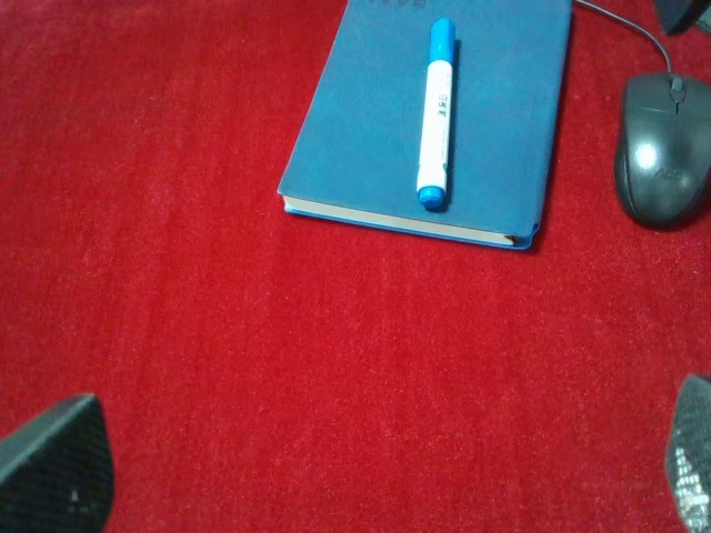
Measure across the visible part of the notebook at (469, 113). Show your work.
Physical span ≈ 15.4 cm
Edge pixels: (316, 91), (554, 126)
Span in pixels = √((554 - 316)² + (126 - 91)²) = 241 px
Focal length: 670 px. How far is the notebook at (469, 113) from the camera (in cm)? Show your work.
Distance from the camera = focal length · physical span / span in pixels = 670 · 15.4 / 241 = 42.8 cm
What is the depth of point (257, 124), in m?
0.463
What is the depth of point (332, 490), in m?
0.334
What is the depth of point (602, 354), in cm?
35.7
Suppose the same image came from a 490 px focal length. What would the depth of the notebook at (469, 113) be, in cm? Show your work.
Distance from the camera = focal length · physical span / span in pixels = 490 · 15.4 / 241 = 31.3 cm
